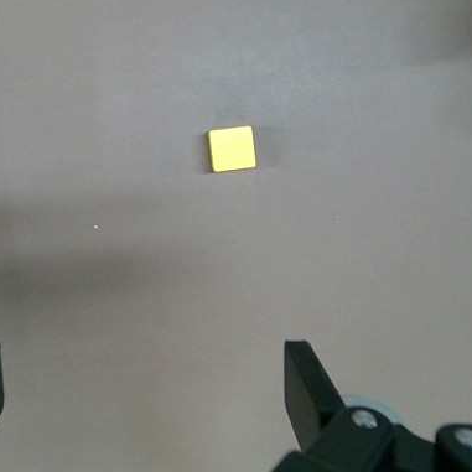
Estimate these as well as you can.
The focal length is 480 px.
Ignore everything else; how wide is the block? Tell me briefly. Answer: 5.7 cm wide.
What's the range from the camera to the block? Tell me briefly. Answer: 57.4 cm or so.
